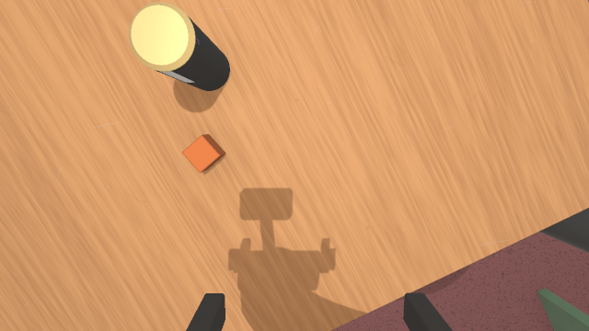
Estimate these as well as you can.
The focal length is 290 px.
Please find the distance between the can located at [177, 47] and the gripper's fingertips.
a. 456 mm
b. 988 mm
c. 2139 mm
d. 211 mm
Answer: d
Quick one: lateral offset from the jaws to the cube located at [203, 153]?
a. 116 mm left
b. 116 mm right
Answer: a
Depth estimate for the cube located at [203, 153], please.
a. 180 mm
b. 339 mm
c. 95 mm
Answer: b
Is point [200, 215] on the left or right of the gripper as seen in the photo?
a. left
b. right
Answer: a
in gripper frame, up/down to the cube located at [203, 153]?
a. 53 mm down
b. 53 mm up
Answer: b
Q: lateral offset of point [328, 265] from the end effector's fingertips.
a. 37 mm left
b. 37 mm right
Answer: b
